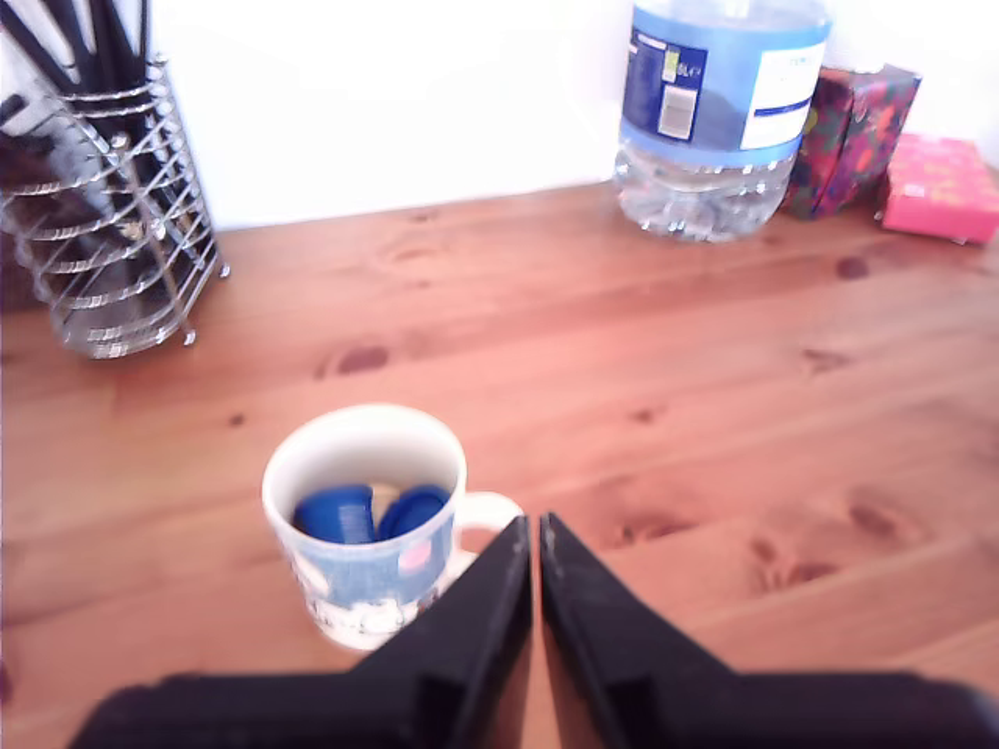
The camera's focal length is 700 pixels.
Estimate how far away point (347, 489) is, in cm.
31.2
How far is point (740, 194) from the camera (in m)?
0.596
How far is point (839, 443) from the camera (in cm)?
43.1
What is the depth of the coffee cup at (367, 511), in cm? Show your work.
Physical size ≈ 8.7 cm
Endpoints: (296, 576), (454, 435)
Size in pixels = √((454 - 296)² + (576 - 435)²) = 212 px
Distance = focal length · physical size / size in pixels = 700 · 8.7 / 212 = 28.7 cm
